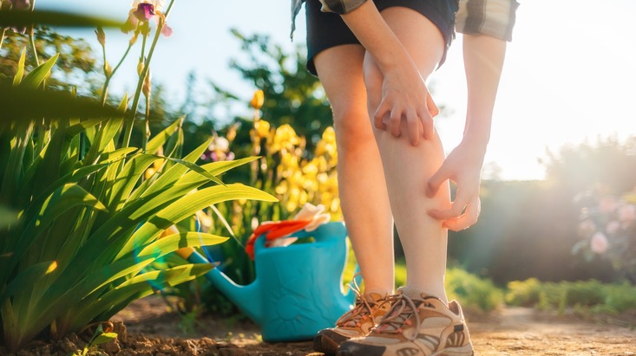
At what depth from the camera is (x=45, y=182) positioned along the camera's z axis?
131 centimetres

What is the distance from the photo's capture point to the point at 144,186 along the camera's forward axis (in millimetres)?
1514

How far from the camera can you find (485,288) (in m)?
5.02

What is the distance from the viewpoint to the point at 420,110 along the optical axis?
1236mm

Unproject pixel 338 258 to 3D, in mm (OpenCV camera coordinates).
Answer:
(73, 282, 2086)

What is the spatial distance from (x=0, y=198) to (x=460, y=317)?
102 centimetres

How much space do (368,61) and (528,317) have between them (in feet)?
11.2

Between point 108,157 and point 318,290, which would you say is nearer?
point 108,157

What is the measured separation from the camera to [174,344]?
63.0 inches

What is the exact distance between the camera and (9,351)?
132 centimetres

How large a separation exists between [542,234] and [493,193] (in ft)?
3.27

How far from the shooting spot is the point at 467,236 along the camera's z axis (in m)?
8.25

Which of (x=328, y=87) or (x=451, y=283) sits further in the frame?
(x=451, y=283)

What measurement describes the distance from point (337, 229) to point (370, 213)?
526 mm

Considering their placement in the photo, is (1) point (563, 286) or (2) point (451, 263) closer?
(1) point (563, 286)

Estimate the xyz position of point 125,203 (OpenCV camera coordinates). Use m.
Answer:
(-0.47, 0.06, 1.46)

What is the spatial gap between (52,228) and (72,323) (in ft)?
0.91

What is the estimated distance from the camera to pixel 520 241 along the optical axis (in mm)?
7775

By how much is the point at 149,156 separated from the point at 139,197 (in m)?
0.11

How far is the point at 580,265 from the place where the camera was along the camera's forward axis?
692cm

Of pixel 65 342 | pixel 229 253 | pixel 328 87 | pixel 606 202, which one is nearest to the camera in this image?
pixel 65 342

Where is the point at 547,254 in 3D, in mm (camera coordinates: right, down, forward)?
(2816, 938, 7309)

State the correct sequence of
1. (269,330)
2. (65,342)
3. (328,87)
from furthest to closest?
(269,330) > (328,87) > (65,342)
